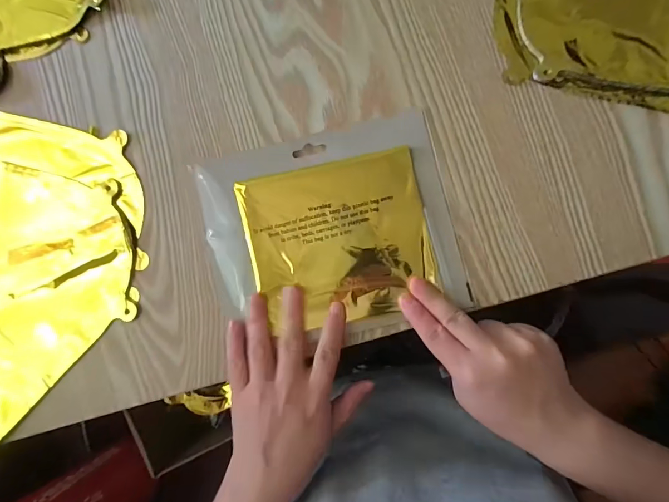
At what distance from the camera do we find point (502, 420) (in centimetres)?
26.3

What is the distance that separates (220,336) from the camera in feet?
1.056

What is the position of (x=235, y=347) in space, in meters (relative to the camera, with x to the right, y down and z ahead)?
(-0.079, 0.076, 0.312)

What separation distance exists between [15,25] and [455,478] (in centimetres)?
53.8

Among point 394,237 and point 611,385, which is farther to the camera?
point 611,385

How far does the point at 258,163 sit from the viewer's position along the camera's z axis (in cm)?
32.6

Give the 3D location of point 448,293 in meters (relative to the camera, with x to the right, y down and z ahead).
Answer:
(0.089, 0.033, 0.304)

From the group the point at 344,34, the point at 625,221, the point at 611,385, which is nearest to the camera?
the point at 625,221

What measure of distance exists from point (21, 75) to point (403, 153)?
35.6cm

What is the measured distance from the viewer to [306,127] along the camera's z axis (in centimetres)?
32.9

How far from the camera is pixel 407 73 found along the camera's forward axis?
0.324 m

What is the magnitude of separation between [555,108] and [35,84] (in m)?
0.453

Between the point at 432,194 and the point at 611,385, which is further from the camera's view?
the point at 611,385

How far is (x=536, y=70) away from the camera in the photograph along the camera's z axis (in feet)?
1.026

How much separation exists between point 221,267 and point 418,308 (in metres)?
0.161

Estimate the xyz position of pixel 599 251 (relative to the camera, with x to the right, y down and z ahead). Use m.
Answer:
(0.203, 0.000, 0.300)

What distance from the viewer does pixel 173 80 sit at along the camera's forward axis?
344mm

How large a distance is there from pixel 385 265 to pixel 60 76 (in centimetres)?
33.8

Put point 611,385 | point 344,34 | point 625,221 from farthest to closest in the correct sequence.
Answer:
point 611,385 → point 344,34 → point 625,221

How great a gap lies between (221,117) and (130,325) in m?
0.194

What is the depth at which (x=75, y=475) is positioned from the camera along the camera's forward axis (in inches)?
34.73

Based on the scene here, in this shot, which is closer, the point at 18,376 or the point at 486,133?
the point at 486,133

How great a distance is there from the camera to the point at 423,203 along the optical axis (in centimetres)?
31.2
